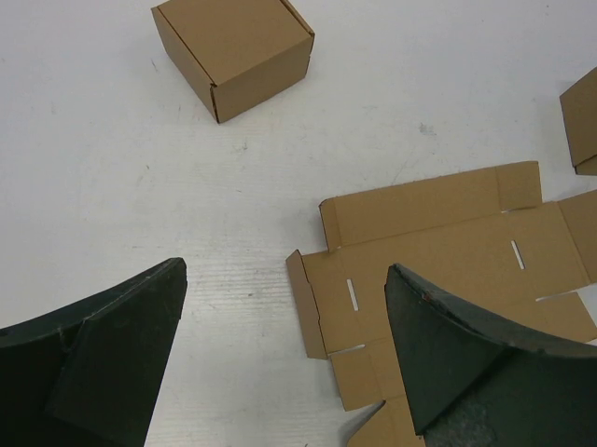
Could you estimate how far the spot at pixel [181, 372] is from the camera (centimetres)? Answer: approx. 31.0 cm
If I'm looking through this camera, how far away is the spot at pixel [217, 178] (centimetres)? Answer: approx. 35.8 cm
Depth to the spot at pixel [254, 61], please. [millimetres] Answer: approx. 333 mm
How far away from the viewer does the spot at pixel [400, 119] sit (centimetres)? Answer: approx. 39.4 cm
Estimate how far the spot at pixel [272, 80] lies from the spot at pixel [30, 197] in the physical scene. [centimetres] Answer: approx. 25.6 cm
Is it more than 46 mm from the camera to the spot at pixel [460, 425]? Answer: yes
